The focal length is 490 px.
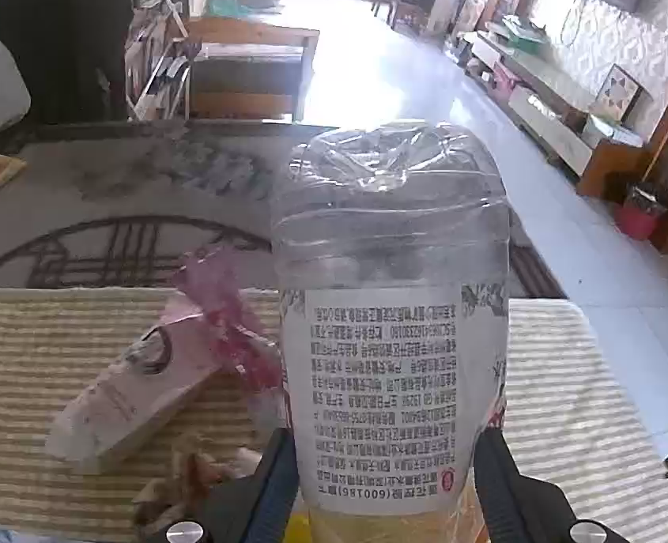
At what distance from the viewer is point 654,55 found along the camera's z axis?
2.159 m

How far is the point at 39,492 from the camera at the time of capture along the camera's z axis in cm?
25.5

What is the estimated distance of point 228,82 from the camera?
6.170ft

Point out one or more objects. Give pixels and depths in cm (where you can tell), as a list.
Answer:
- pale carton (134,392): 27.6 cm
- clear plastic bottle (391,297)

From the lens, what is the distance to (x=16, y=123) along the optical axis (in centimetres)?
59.7

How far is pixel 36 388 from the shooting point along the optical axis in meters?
0.312

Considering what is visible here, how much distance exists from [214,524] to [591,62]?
3.429 metres

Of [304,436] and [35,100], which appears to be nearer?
[304,436]

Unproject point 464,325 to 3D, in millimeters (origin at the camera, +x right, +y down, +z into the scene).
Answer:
(28, 11, 101)

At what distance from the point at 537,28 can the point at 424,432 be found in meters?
3.942

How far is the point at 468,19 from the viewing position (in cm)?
410.1

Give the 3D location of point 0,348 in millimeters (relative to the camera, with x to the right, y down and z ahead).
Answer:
(-277, 54, 330)

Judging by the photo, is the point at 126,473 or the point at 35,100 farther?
the point at 35,100

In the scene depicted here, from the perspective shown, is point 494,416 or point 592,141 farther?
point 592,141

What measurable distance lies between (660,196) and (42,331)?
268.3 centimetres

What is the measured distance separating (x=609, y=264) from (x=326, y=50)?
2.559 meters

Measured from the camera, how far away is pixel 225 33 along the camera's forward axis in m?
1.794

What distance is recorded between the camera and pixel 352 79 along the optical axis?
3034 mm
